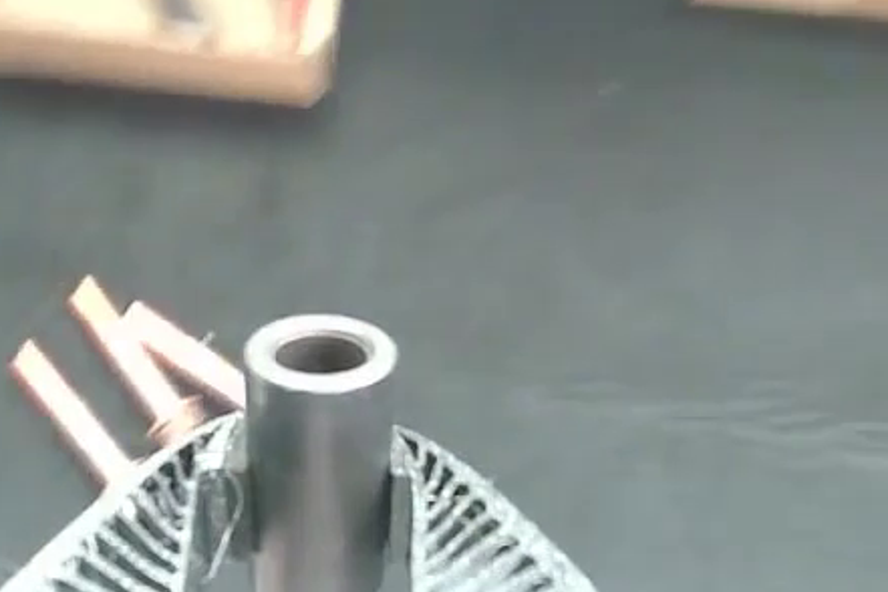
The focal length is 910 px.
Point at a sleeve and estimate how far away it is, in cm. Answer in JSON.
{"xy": [323, 482], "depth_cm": 11.2}
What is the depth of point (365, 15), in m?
0.396
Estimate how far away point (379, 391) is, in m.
0.111
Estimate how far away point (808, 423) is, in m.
0.345
